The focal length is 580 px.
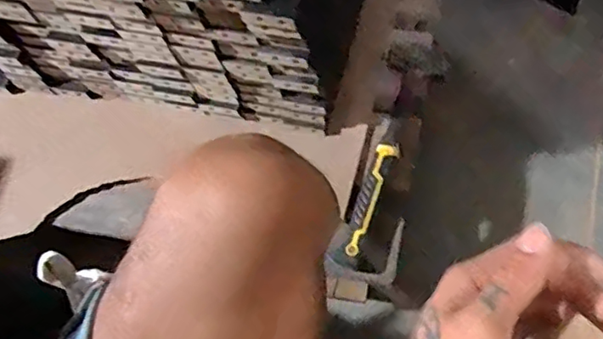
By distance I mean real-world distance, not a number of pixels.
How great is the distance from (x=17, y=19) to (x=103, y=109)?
14.7cm

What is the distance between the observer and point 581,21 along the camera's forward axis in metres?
0.828

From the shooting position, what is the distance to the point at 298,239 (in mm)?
293

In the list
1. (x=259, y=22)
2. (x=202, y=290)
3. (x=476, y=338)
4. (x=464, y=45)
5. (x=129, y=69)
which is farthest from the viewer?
(x=464, y=45)

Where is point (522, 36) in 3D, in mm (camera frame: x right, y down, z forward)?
(330, -197, 831)

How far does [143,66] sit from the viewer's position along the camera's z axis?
0.677 meters

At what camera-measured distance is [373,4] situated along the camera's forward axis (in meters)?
0.814

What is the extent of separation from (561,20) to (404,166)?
1.278 feet

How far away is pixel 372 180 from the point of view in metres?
0.641

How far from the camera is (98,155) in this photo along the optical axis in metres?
0.836

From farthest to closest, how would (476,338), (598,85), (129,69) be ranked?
(598,85), (129,69), (476,338)

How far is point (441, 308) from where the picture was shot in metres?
0.267

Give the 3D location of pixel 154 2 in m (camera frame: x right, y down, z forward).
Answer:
(-0.133, -0.154, 0.566)

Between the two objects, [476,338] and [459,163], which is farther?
[459,163]

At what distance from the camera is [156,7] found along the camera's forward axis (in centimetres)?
57.2

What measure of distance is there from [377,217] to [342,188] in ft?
0.183

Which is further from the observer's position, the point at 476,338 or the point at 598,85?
the point at 598,85

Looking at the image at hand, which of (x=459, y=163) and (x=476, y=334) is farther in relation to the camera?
(x=459, y=163)

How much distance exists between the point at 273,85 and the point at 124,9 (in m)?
0.163

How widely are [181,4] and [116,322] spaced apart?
33.0 centimetres

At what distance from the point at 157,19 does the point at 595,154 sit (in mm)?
576

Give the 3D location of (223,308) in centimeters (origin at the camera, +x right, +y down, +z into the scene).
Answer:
(-3.8, 7.0, 29.4)

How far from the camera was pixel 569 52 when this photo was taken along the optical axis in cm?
82.3
